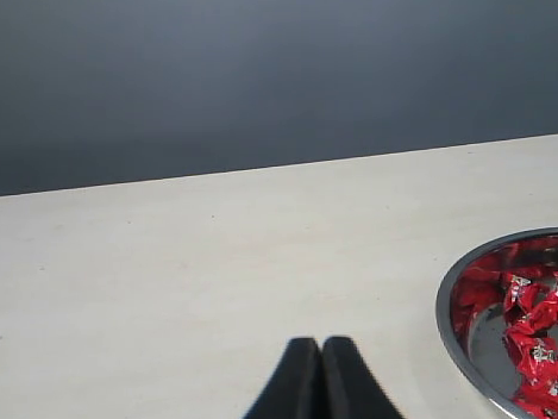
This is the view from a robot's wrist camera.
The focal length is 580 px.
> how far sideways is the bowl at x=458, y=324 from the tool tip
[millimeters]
102 right
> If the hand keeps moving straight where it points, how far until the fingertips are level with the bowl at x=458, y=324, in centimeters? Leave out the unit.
26
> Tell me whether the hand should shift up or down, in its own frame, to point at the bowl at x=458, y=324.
down
